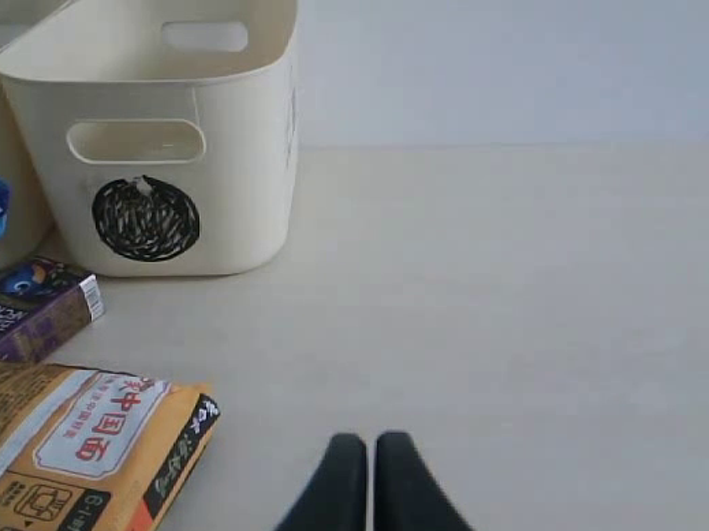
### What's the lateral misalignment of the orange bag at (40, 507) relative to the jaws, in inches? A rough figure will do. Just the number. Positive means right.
-5

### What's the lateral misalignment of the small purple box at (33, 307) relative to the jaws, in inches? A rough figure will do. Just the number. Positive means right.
-8

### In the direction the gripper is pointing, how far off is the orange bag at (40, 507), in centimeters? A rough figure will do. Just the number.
12

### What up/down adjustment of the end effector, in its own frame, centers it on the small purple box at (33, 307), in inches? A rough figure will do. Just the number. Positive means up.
-3

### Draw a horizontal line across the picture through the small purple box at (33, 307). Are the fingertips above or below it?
below

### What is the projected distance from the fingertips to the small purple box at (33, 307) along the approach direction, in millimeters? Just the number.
273

